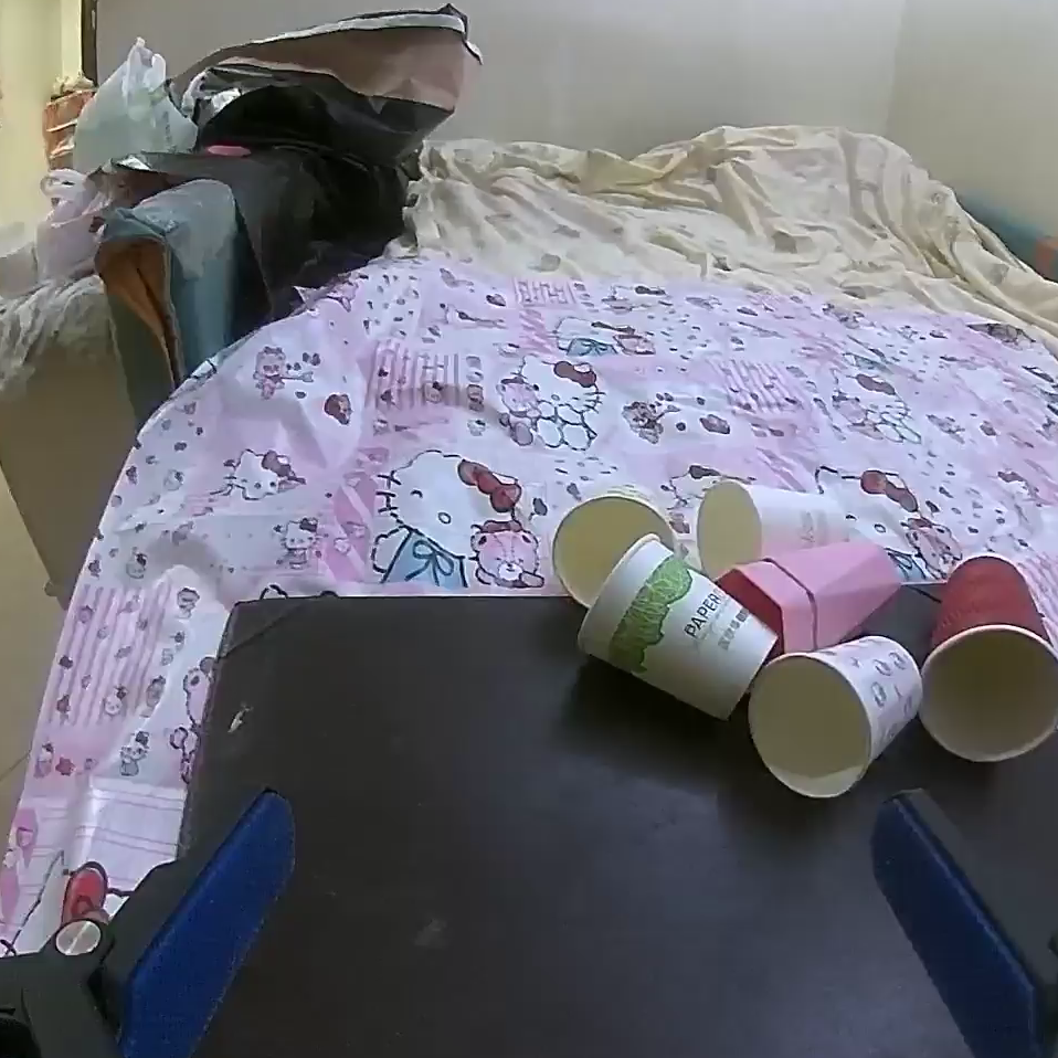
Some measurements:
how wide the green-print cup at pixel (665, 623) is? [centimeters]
Approximately 5.8 centimeters
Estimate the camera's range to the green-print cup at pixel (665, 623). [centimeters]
Approximately 31.8 centimeters
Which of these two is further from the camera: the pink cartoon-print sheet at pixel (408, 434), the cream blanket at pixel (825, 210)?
The cream blanket
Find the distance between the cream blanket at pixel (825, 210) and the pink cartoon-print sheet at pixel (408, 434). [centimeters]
Approximately 126.0 centimeters
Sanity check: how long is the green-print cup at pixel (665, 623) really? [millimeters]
Approximately 83 millimeters
